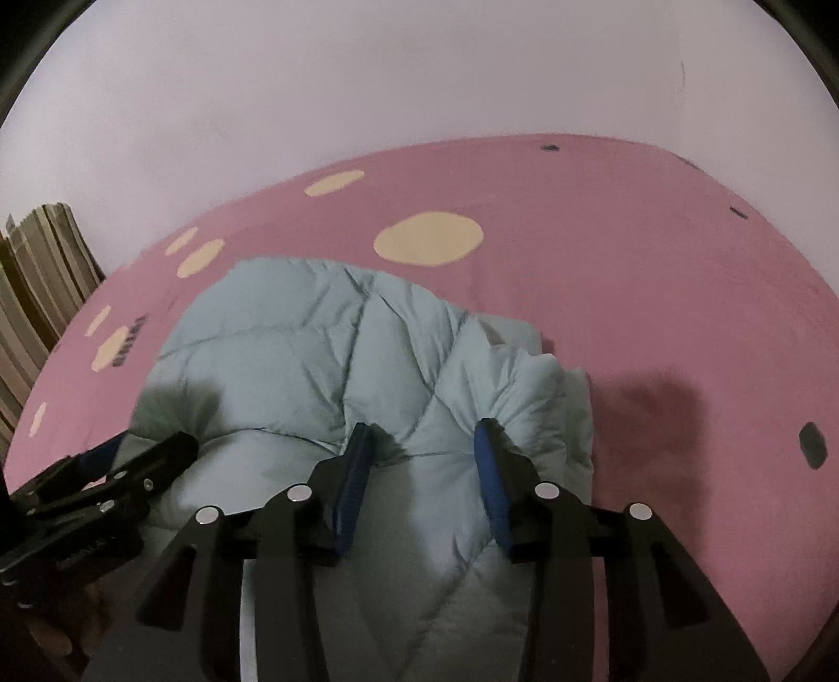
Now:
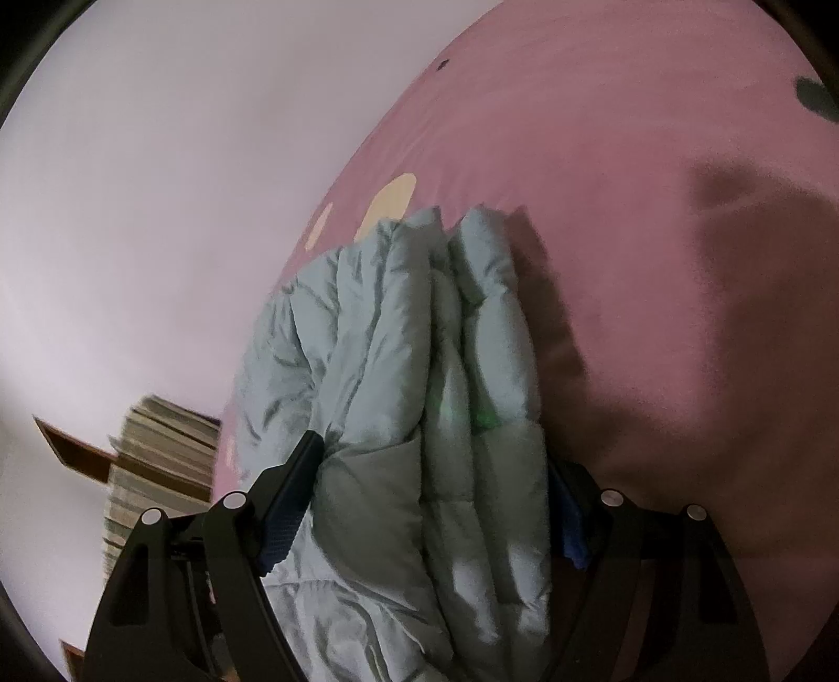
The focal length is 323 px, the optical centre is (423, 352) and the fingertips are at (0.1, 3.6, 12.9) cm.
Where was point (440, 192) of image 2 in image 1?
[509, 281]
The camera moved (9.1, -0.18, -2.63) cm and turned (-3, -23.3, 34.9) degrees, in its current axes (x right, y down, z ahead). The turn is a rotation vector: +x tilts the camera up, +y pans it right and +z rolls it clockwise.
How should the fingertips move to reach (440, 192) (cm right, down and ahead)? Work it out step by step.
In image 1: (509, 281)
Lens distortion: small
Corrected for the turn = (509, 281) rotated by (3, 23.3, -34.9) degrees = (590, 161)
Disparity in x = 590 − 440 = 150 px
Pixels from centre = 590 − 423 = 167 px
Depth = (focal length × move right − pixels from centre × move ahead) / disparity = (323 × 9.1 − 167 × (-2.63)) / 150 = (2939.3 − (-439.21)) / 150 = 3378.51 / 150 = 22.5 cm
Right of the camera ≈ 1.3 cm
Down from the camera ≈ -12.2 cm
Offset = (right, down, depth) − fingertips = (1.3, -12.2, 22.5) − (0.1, 3.6, 12.9) = (1.2, -15.8, 9.6) cm
Would closing now pinch that exact spot? no
